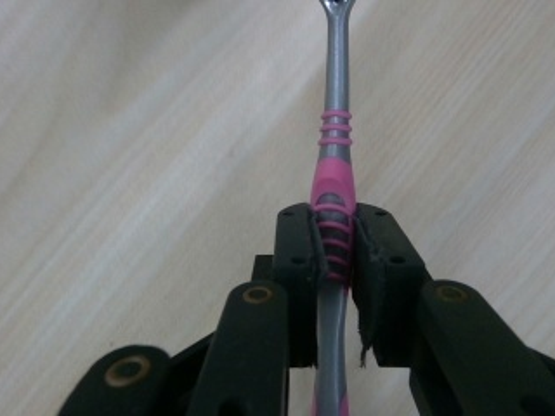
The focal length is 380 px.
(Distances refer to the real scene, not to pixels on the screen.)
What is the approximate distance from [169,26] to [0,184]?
0.090 meters

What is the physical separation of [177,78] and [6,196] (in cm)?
8.1

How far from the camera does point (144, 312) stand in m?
0.150

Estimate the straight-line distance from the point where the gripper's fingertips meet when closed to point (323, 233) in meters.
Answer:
0.016

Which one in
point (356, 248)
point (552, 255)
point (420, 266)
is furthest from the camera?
point (552, 255)

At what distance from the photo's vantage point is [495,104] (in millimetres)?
144

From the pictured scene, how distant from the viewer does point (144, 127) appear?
15.0 centimetres

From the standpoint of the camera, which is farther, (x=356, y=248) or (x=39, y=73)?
(x=39, y=73)

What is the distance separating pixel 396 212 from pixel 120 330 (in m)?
0.118

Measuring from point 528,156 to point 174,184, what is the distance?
14.1 cm

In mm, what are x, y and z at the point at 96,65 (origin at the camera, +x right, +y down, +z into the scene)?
(-71, -56, 151)

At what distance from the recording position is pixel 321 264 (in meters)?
0.083

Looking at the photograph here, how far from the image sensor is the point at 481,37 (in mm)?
145

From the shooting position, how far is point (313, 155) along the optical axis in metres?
0.147

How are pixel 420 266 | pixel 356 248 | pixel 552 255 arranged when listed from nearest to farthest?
pixel 420 266, pixel 356 248, pixel 552 255

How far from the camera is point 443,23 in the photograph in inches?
5.72

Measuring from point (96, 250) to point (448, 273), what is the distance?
0.139 metres

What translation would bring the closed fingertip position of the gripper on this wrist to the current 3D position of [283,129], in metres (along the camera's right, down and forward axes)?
(-0.014, -0.038, 0.035)

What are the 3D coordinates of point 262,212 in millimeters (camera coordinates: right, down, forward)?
(-5, 2, 148)

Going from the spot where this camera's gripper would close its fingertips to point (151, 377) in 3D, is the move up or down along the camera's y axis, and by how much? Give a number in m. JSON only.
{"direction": "down", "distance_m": 0.017}

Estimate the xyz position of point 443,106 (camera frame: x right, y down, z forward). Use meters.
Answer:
(0.066, -0.040, 0.145)

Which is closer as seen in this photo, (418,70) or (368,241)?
(368,241)

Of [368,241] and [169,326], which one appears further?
[169,326]

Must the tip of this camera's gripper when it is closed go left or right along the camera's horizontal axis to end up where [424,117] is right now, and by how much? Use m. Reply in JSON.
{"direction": "right", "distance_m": 0.041}

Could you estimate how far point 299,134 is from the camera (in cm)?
14.8

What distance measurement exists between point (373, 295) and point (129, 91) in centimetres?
12.5

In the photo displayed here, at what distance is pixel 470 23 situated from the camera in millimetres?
145
